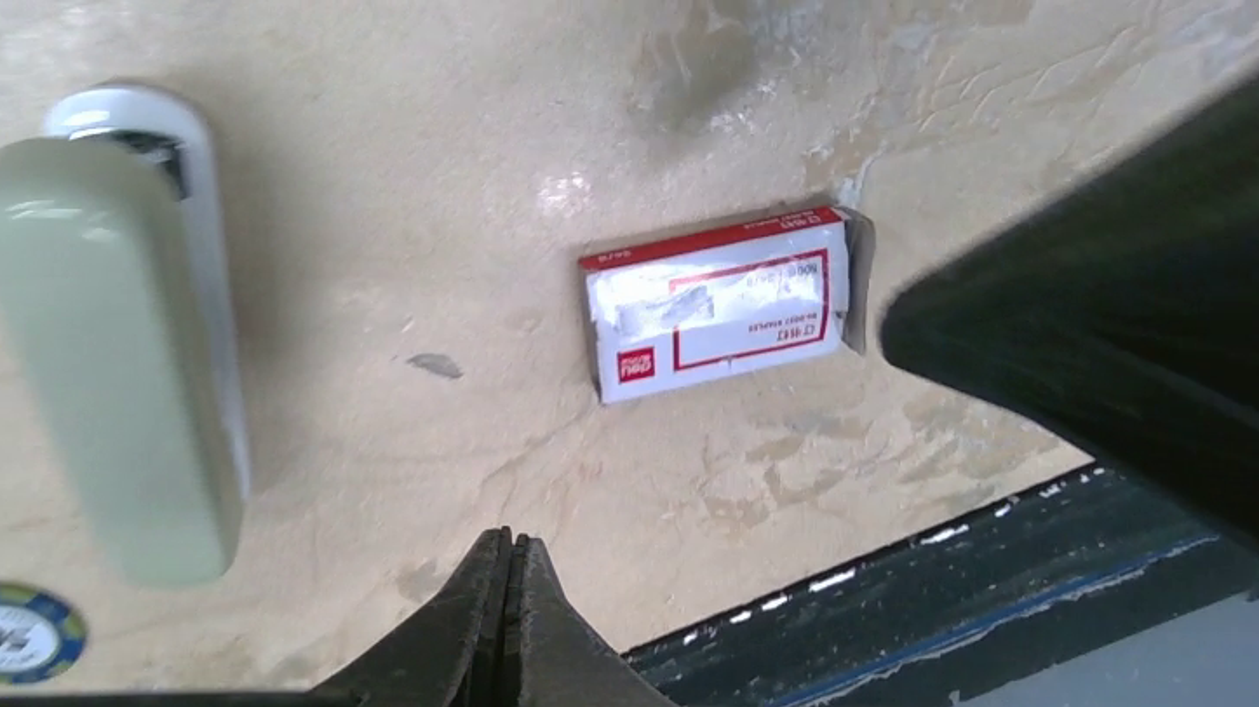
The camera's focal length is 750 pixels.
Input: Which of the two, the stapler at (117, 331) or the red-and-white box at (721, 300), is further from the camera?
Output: the red-and-white box
